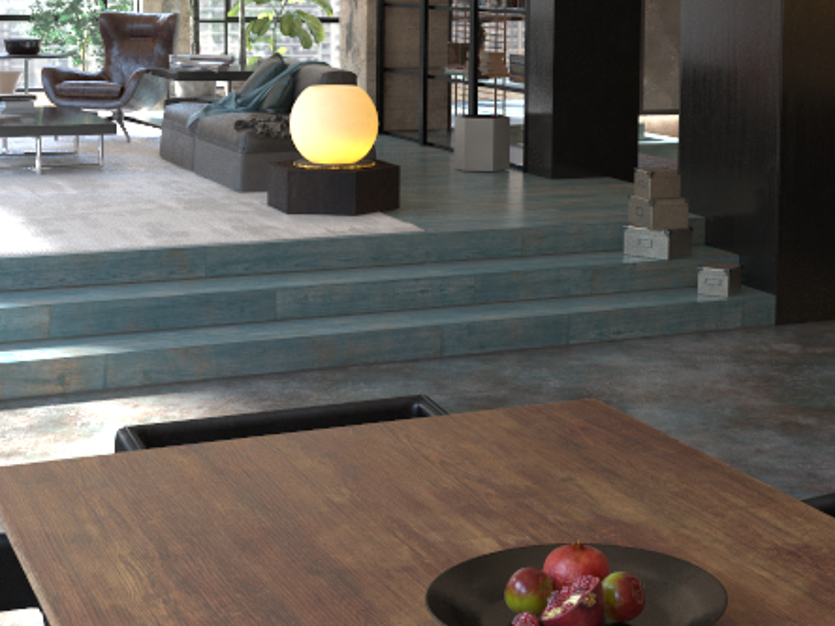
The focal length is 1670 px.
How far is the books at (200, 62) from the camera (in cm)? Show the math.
Edges: (172, 59), (236, 63)
Actual span ~ 44.6 cm
Span in the image = sqrt((236 - 172)**2 + (63 - 59)**2) = 64 px
Depth = focal length * actual span / span in the image = 1670 * 44.6 / 64 = 1163.8 cm
